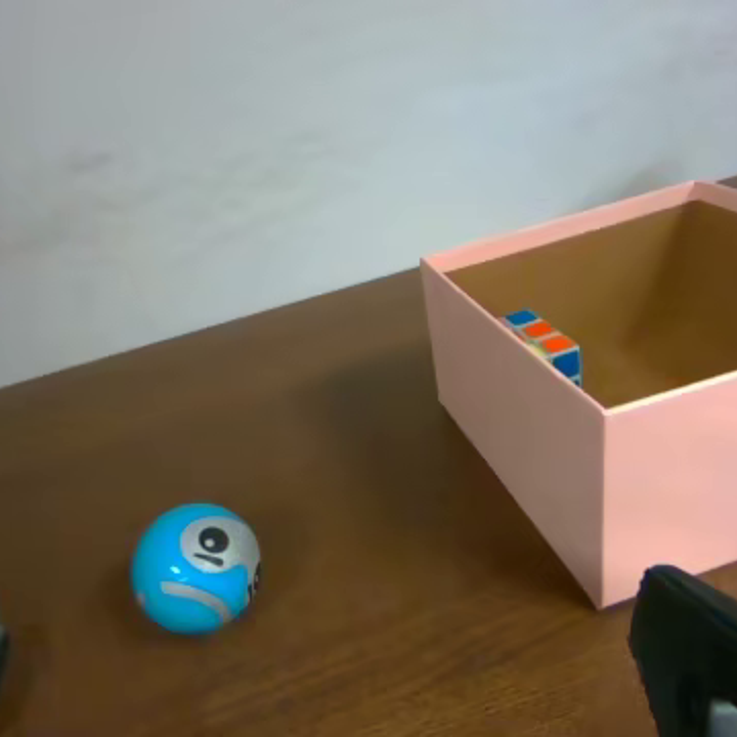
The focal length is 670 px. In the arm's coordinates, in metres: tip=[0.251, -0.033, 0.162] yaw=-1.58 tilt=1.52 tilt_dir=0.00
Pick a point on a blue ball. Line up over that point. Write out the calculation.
Blue ball: at (195, 570)
Going straight down, the gripper lands: below the image
Error right in the image ≈ -0.081 m
Error up in the image ≈ 0.140 m
Image right, in the arm's axes = (cos(yaw), sin(yaw)) = (cos(-1.58), sin(-1.58)) = (-0.009, -1.000)
Image up, in the arm's axes = (-sin(yaw), cos(yaw)) = (1.000, -0.009)
Move = error right × image right + error up × image up = -0.081 × (-0.009, -1.000) + 0.140 × (1.000, -0.009) = (0.141, 0.080) m
Goal = tip + move = (0.251, -0.033) + (0.141, 0.080) = (0.392, 0.047) m
Length of the move = √(0.141² + 0.080²) = 0.162 m
Lined up before moving (within 0.02 m)? 0.162 ≥ 0.02, so no
